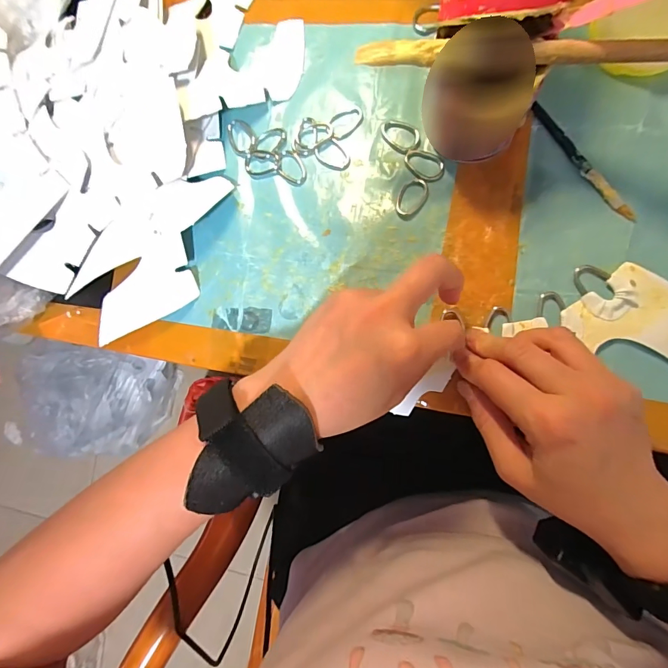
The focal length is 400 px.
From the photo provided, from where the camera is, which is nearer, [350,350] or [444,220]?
[350,350]

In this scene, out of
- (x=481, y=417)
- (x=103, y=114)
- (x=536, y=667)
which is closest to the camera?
(x=536, y=667)

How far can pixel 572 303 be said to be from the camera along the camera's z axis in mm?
270

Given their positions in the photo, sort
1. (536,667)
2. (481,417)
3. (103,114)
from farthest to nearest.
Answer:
(103,114), (481,417), (536,667)

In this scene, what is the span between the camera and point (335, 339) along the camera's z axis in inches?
8.76

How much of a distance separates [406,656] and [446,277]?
185mm

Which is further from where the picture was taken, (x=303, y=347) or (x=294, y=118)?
(x=294, y=118)

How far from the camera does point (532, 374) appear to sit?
0.739ft

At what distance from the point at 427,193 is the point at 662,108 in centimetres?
15.6

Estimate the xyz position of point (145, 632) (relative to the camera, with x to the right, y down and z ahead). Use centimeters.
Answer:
(-16.5, 26.1, 35.3)

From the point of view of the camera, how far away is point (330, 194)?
30.3 centimetres

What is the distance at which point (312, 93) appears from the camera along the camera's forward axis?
1.008 feet

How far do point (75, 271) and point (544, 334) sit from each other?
0.35m

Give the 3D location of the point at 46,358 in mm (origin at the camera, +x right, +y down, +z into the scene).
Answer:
(-718, 60, 1009)

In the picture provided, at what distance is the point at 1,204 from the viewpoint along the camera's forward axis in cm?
31.8

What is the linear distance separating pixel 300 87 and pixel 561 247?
22.5 cm

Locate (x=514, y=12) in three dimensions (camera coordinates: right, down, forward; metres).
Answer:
(0.085, -0.152, 0.191)

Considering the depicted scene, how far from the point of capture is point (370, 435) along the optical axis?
442 millimetres

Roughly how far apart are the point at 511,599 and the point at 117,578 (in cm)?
23.2

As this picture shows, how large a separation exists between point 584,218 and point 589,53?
0.10 metres

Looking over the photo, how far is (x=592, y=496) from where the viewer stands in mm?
210

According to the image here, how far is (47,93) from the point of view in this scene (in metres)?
0.31

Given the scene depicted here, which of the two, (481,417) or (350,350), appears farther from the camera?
(481,417)
